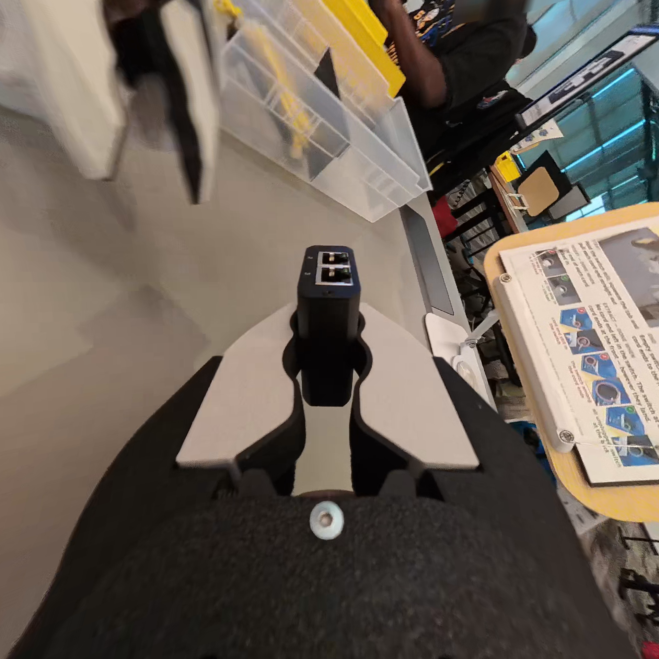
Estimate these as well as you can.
Question: Straight-line distance, the black switch located at <326, 321> to the pale counter located at <107, 321>?
Answer: 0.156 m

Question: Straight-line distance, the spot at pixel <9, 353> to the spot at pixel <101, 88>?
Answer: 0.132 m

Question: Straight-line distance, the spot at pixel <228, 309> to the spot at pixel <355, 442>?
Answer: 0.184 m

Question: Straight-line distance, the spot at pixel <24, 146> to the spot at pixel <251, 10>?
Answer: 0.348 m

Question: Could you estimate how far the spot at pixel <101, 88> is from the camera?
Answer: 0.100 m

Question: depth check: the pale counter located at <107, 321> vs the black switch located at <326, 321>, which is farther
Answer: the pale counter

Question: I want to know how far the spot at pixel <355, 442> is from the camera.
Answer: 0.075 m

Question: Is the spot at pixel <228, 309> or the spot at pixel <9, 353> the nearer one?
Answer: the spot at pixel <9, 353>

